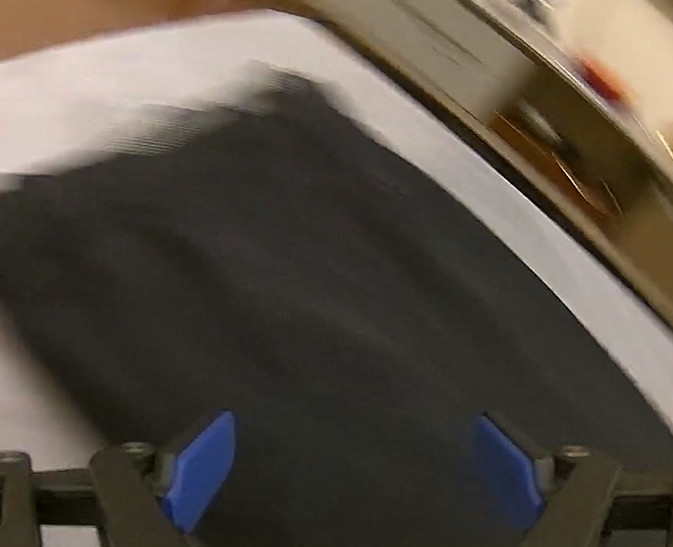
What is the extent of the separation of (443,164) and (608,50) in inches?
56.06

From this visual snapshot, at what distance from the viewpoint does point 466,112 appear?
154.9cm

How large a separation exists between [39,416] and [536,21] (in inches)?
65.89

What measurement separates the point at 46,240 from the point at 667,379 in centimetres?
53.6

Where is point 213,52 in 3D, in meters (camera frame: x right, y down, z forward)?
(-0.110, -0.197, 0.479)

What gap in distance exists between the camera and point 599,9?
1534 millimetres

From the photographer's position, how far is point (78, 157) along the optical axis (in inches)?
12.47

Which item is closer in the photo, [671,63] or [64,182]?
[64,182]

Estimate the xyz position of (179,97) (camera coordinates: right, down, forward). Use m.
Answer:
(-0.118, -0.132, 0.407)

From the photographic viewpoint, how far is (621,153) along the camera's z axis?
1.577 meters

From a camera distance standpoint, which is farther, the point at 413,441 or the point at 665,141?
the point at 665,141

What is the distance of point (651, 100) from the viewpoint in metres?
1.573

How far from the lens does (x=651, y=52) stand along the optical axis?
1.509m

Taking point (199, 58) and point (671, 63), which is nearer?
point (199, 58)

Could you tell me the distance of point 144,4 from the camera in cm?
146.3

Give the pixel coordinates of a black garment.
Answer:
[289,260]

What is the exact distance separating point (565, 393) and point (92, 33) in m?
1.356

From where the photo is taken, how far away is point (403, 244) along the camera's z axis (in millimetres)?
388
